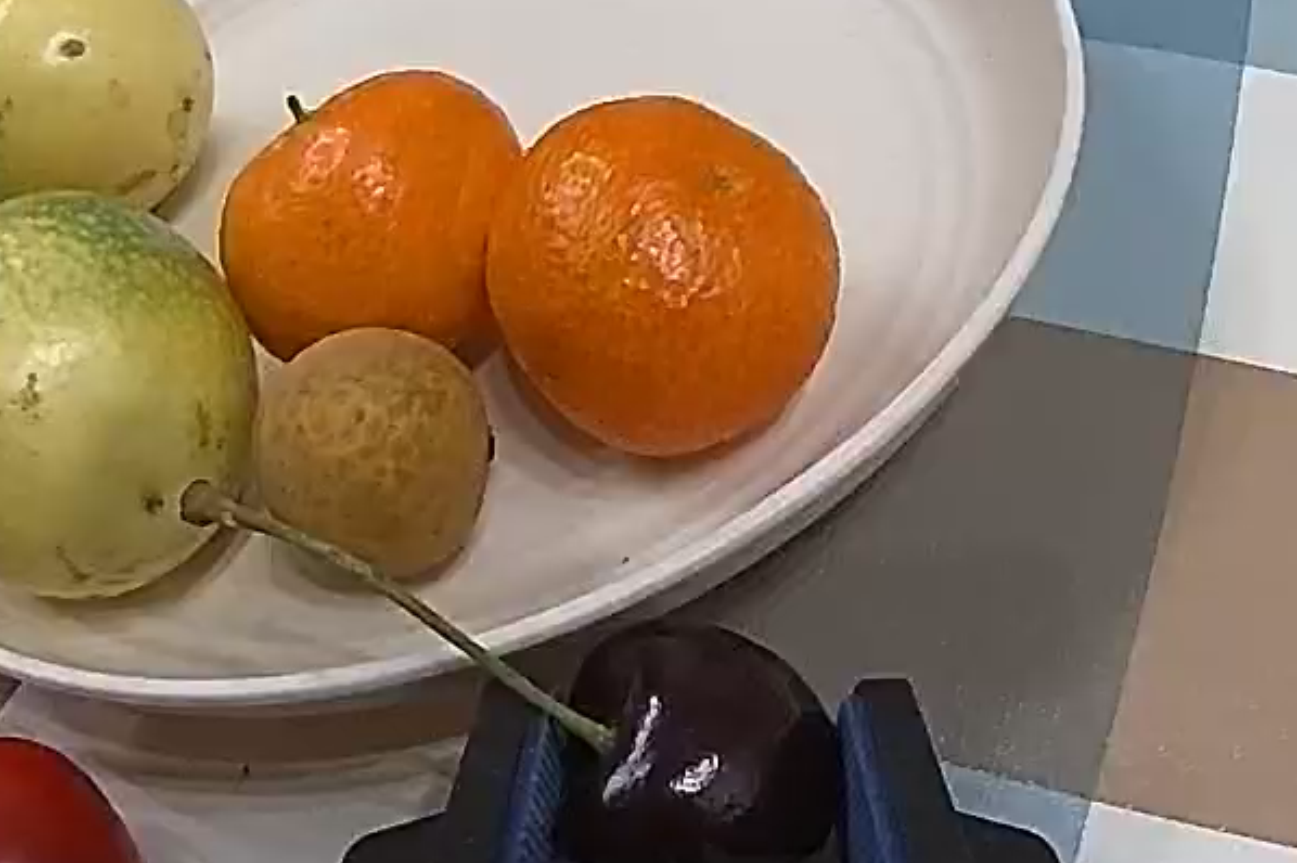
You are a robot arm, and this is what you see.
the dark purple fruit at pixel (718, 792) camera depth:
0.110 m
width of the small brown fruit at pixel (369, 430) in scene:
0.026 m
